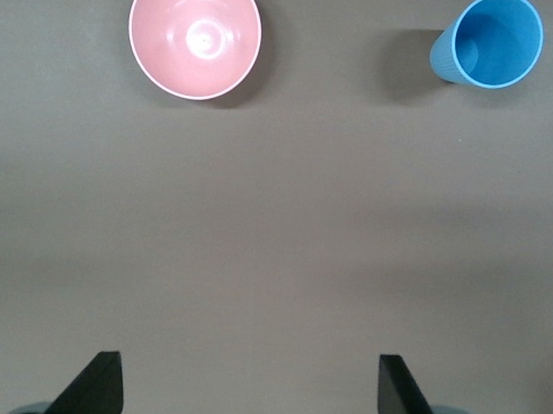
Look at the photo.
Operator: camera view, up or down, to get the fingers pointed at the pink bowl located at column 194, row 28
Robot: up
Operator: how far r the fingers from the blue cup located at column 491, row 46
Report lengths in mm. Leave out the unit.
Robot: 446
Operator: Estimate how much forward motion is left before the fingertips draw level with the pink bowl. Report lengths in mm. Leave out the unit.
Robot: 347
Operator: What's the lateral misalignment of the pink bowl relative to the jaws (mm)? Leave out the unit. Positive means right.
Robot: -85
